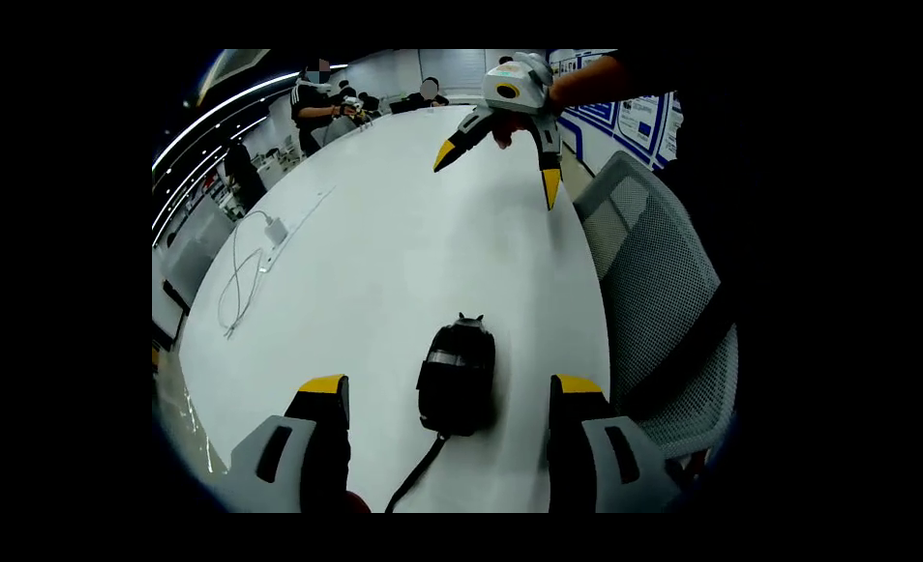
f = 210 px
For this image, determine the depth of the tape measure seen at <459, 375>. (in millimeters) 105
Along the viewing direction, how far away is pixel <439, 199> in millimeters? 346
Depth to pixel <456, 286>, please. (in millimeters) 240
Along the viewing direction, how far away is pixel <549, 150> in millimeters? 179
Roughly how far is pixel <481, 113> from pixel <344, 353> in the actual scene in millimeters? 346
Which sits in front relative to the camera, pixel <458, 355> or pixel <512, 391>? pixel <458, 355>
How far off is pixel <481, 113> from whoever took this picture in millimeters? 202
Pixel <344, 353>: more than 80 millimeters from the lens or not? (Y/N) Y
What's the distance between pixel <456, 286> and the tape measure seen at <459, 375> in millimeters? 144
